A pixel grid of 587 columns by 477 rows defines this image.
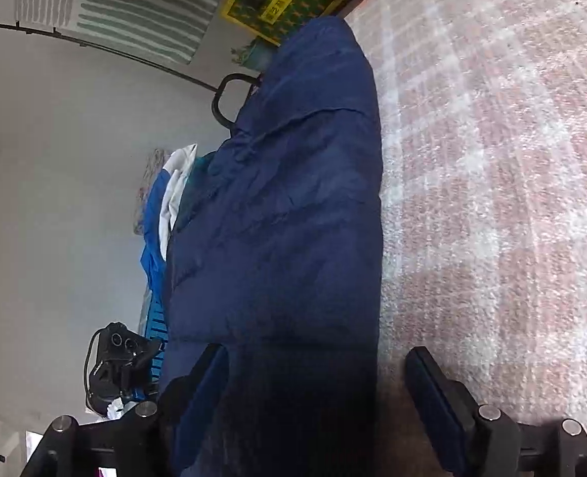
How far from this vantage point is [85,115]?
1824 mm

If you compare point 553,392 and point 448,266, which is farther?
point 448,266

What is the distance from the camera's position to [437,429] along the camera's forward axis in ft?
0.249

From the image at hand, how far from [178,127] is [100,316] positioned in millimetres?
1826

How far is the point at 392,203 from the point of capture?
0.168m

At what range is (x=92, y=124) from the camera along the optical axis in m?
1.916

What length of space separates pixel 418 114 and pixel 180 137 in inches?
86.95

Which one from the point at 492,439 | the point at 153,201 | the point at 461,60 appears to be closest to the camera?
the point at 492,439

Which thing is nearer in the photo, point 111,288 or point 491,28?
point 491,28

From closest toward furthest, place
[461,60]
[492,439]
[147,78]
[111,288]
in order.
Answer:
[492,439] < [461,60] < [147,78] < [111,288]

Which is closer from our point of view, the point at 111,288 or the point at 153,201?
the point at 153,201

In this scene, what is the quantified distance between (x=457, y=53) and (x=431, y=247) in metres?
0.130

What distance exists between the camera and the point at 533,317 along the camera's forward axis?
0.282 ft

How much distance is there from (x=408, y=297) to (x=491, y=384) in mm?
60

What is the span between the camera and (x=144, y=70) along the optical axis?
1.489 metres

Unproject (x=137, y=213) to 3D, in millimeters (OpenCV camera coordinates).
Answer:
(-1253, -216, 2278)

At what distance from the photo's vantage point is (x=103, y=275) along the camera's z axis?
99.83 inches

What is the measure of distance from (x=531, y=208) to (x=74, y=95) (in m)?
2.464

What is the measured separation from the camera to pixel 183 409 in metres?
0.078

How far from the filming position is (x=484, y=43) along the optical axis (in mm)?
134

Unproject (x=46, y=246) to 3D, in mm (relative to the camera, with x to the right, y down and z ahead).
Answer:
(-2358, 22, 2265)

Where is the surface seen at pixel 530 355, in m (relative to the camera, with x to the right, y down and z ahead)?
(0.085, 0.041, 0.082)

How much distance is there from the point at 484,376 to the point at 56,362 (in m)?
3.094
